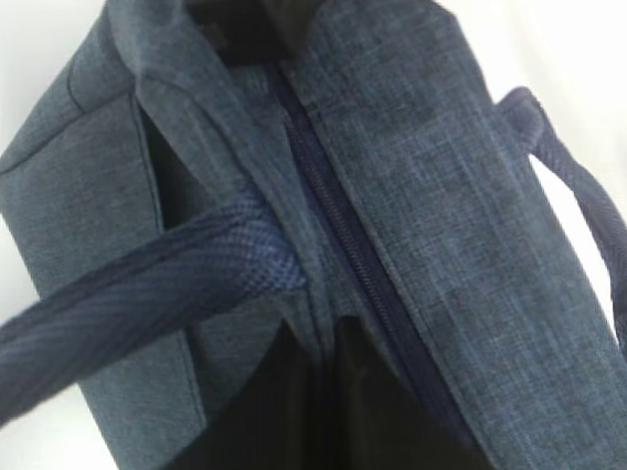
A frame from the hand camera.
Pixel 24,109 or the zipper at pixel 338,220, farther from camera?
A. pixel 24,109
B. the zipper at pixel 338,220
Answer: A.
